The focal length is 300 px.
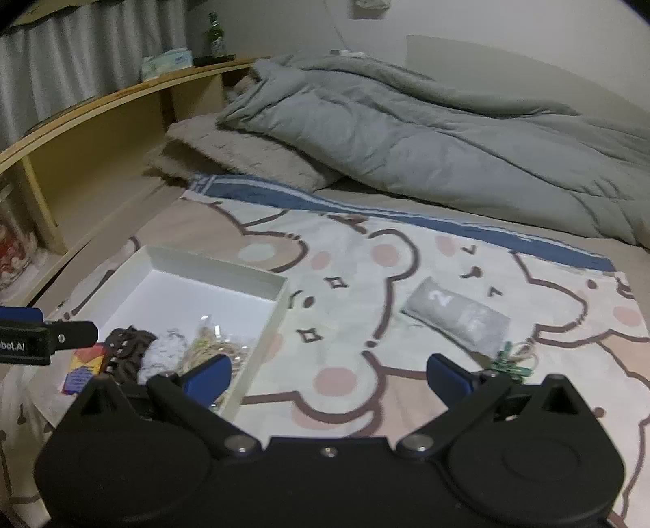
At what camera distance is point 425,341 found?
0.360m

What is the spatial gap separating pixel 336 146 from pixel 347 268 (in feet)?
1.022

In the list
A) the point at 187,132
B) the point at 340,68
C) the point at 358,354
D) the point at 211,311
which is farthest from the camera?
the point at 340,68

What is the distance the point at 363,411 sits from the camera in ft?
0.972

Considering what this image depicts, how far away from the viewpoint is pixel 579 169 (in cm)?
50.8

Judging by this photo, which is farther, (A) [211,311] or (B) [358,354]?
(A) [211,311]

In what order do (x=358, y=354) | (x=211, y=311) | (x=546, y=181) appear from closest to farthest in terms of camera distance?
1. (x=358, y=354)
2. (x=211, y=311)
3. (x=546, y=181)

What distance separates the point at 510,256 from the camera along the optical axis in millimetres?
444

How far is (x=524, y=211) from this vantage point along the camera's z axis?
0.559 metres

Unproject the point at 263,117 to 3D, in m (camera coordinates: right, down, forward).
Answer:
(-0.152, -0.363, 0.587)

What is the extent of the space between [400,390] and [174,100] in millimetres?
1197

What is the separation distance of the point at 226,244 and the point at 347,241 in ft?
0.718

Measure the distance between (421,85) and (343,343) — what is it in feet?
2.569

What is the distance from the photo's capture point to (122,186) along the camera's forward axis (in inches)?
28.40

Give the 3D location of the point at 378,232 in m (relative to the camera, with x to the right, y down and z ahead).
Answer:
(0.078, -0.085, 0.505)

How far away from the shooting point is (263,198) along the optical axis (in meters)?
0.603

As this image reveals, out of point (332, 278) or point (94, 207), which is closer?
point (332, 278)

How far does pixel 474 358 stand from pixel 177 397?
0.347m

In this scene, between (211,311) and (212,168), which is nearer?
(211,311)

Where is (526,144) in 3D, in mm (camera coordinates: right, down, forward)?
(470, -332, 566)

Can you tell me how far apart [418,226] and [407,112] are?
39.1cm

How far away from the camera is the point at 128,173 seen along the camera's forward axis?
31.83 inches

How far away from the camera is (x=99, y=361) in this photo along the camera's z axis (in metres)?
0.300
